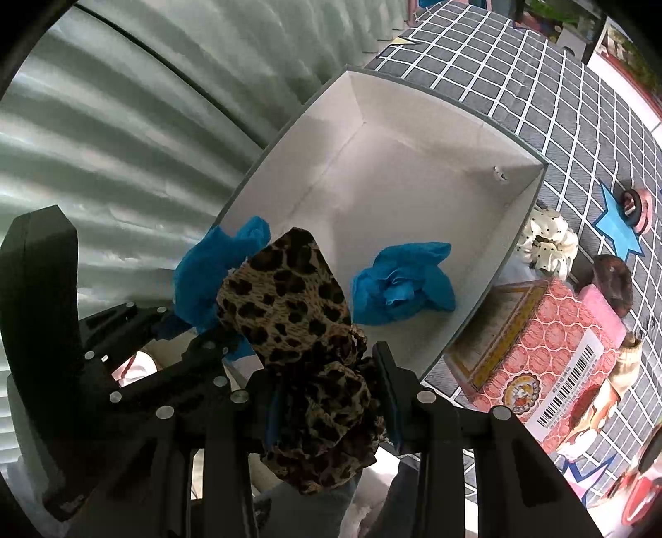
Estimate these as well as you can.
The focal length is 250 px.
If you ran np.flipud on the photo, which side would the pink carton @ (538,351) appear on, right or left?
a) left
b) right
b
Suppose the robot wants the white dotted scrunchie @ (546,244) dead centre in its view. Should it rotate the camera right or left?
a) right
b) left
a
